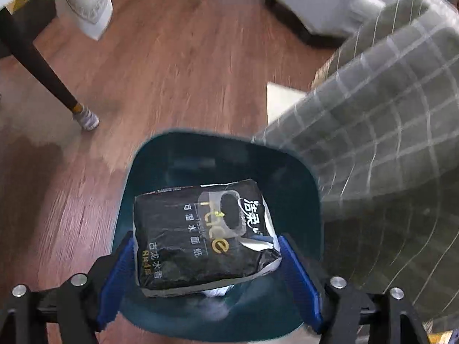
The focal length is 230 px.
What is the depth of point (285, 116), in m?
0.30
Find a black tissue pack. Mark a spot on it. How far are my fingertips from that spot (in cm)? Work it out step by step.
Where the fingertips would meet: at (207, 235), depth ~ 13.1 cm
Black tissue pack: at (194, 227), depth ~ 10.5 cm
Forward = object depth - fingertip depth = 10.5 - 13.1 = -2.6 cm
Right of the fingertips ~ -0.6 cm
Down from the fingertips ~ -1.1 cm
Straight-line distance = sqrt(forward**2 + right**2 + down**2) = sqrt((-2.6)**2 + (-0.6)**2 + (-1.1)**2) = 2.9 cm
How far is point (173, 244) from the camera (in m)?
0.10
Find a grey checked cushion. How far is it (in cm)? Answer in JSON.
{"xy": [393, 161], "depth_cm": 16.2}
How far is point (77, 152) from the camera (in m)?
0.53
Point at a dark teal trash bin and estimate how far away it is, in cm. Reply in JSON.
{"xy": [172, 161], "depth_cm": 31.4}
